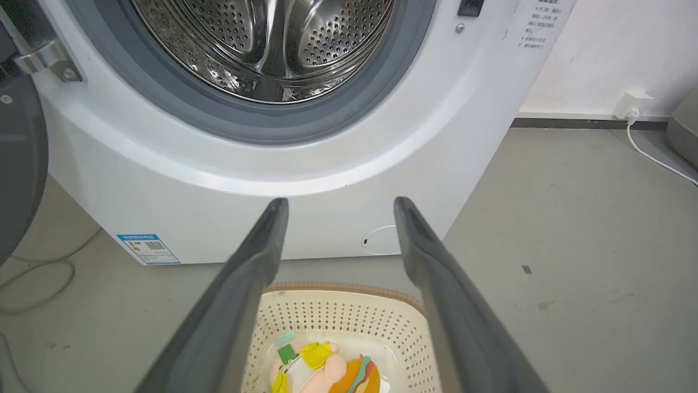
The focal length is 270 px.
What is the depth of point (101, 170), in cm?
34.1
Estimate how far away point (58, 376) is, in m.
0.416
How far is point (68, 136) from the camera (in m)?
0.300
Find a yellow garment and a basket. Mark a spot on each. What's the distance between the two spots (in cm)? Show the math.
Yellow garment: pixel (316, 352), depth ≈ 40.4 cm
Basket: pixel (367, 318), depth ≈ 43.6 cm
Gap across the image ≈ 8.8 cm
Depth gap = 43.6 − 40.4 = 3.2 cm
Straight-line distance = √(gap across the image² + depth gap²) = √(8.8² + 3.2²) = 9.4 cm
